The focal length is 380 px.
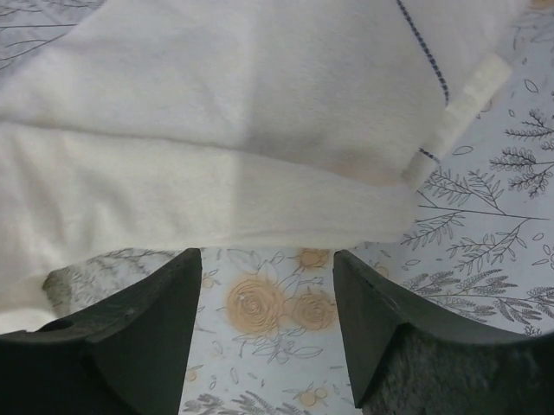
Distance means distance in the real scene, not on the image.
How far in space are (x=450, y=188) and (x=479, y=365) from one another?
206mm

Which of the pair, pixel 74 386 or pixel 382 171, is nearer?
pixel 74 386

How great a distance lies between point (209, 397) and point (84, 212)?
0.167 m

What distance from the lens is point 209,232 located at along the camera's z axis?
0.855ft

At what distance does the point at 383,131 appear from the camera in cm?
23.6

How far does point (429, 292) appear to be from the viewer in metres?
0.245

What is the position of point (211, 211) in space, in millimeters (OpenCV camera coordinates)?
(-45, 3, 258)

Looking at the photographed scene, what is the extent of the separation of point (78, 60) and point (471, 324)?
28.6 cm

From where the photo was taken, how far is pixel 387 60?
0.755 feet

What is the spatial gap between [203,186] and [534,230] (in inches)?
8.29

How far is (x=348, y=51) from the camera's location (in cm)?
23.3

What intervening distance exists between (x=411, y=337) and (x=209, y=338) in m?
0.230

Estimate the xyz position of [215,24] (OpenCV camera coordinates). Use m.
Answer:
(-0.040, -0.119, 0.243)

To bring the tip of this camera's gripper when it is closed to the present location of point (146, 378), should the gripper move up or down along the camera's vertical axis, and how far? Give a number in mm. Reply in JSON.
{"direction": "down", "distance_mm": 20}

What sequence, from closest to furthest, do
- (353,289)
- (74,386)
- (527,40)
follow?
1. (74,386)
2. (353,289)
3. (527,40)

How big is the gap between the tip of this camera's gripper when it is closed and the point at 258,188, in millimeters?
107

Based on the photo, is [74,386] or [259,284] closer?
[74,386]

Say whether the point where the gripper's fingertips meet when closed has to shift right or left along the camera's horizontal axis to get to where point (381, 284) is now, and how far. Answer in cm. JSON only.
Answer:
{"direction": "right", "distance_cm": 3.3}

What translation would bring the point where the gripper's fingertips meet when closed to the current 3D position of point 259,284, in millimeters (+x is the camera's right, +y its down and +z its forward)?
(-8, 34, 112)

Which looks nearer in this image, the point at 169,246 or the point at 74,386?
the point at 74,386

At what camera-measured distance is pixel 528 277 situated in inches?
9.21

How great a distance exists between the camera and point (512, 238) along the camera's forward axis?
0.763ft

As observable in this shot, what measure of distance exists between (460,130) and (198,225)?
0.179m

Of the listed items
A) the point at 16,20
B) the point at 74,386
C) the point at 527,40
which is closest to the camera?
the point at 74,386

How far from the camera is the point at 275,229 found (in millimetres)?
251

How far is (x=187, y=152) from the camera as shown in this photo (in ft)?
0.839

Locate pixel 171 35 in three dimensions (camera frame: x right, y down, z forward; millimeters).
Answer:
(-70, -114, 248)
